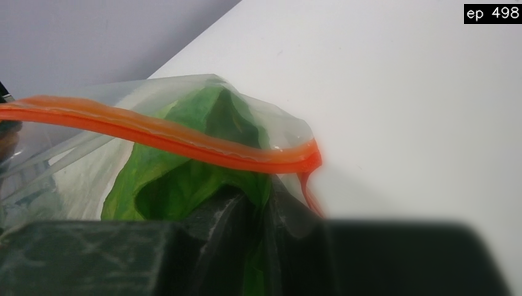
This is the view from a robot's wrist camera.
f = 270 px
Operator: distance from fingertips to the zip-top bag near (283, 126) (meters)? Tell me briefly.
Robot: My estimate: 0.223 m.
